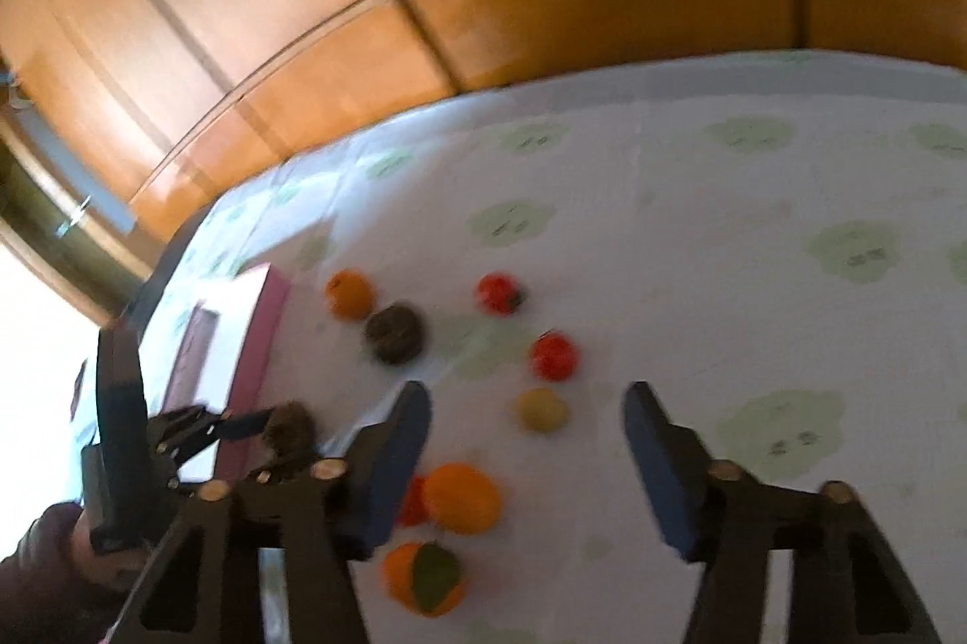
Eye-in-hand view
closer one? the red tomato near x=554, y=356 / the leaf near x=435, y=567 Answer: Closer: the leaf
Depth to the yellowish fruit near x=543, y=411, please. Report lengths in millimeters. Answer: About 190 mm from the camera.
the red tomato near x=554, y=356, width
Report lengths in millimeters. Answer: I'd say 25 mm.
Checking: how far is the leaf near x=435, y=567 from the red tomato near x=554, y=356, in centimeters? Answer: Looks like 11.9 cm.
